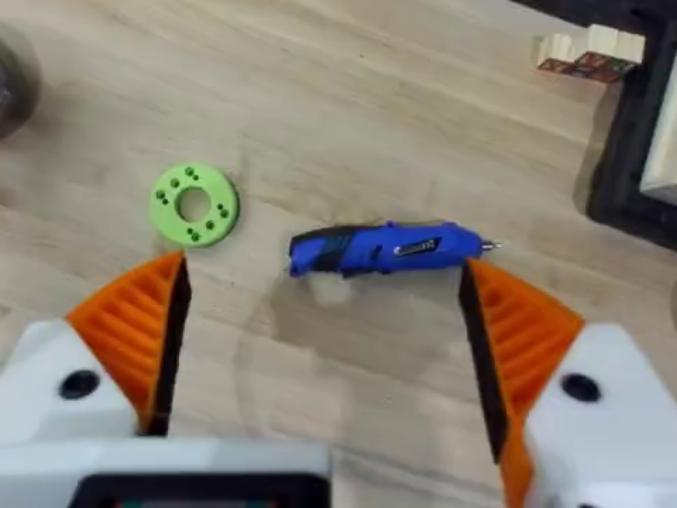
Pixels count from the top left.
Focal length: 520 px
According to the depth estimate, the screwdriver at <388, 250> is 0.52 m from the camera.
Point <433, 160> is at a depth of 0.58 m.
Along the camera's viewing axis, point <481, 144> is 0.58 m out.
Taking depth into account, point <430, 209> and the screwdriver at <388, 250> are 0.09 m apart.
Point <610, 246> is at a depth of 0.59 m.
